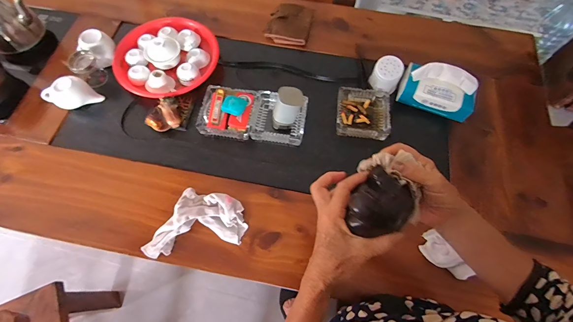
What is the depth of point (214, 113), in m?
0.639
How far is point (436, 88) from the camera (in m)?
0.623
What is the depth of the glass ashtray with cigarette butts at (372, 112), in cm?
68.4
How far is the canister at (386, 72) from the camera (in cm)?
69.2
